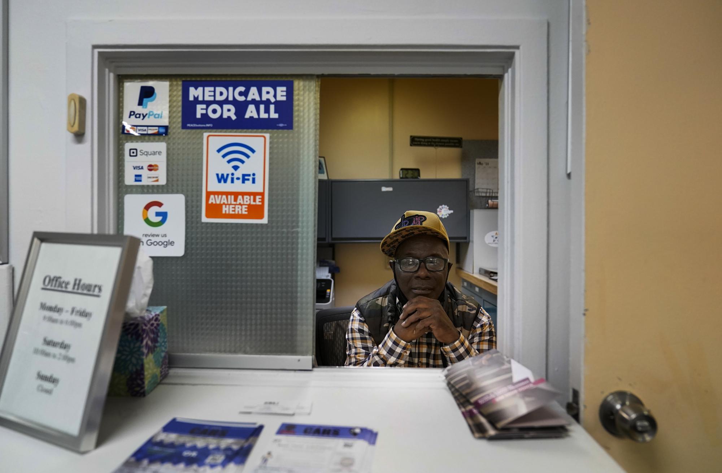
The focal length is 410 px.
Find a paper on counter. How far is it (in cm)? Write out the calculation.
Pixel: (276, 406)
Edge pixels: (241, 406), (312, 406)
Apparent size = 312 - 241 = 71 px
Real size ≈ 10.5 cm
Depth = focal length × real size / apparent size = 410 × 10.5 / 71 = 60.6 cm
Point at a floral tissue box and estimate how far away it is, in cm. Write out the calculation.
Pixel: (141, 354)
Edge pixels: (126, 395), (159, 305)
Apparent size = √((159 - 126)² + (395 - 305)²) = 96 px
Real size ≈ 14.6 cm
Depth = focal length × real size / apparent size = 410 × 14.6 / 96 = 62.4 cm
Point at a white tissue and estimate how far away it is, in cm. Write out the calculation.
Pixel: (140, 285)
Edge pixels: (134, 316), (144, 252)
Apparent size = √((144 - 134)² + (316 - 252)²) = 65 px
Real size ≈ 9.6 cm
Depth = focal length × real size / apparent size = 410 × 9.6 / 65 = 60.6 cm
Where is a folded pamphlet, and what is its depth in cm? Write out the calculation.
Pixel: (504, 398)
Edge pixels: (444, 369), (566, 430)
Apparent size = √((566 - 444)² + (430 - 369)²) = 136 px
Real size ≈ 18.6 cm
Depth = focal length × real size / apparent size = 410 × 18.6 / 136 = 56.1 cm
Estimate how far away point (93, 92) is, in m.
0.720
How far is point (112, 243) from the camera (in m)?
0.539
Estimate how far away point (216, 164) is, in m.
0.750
